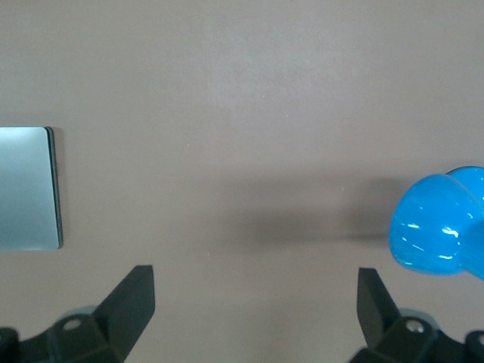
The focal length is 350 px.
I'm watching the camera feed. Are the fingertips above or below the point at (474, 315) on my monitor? Above.
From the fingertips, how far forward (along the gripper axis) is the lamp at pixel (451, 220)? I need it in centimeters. ~17.9 centimeters.
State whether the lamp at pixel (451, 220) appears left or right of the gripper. Right.
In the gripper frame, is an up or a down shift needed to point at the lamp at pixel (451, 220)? Down.
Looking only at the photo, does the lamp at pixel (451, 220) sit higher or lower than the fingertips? Higher.
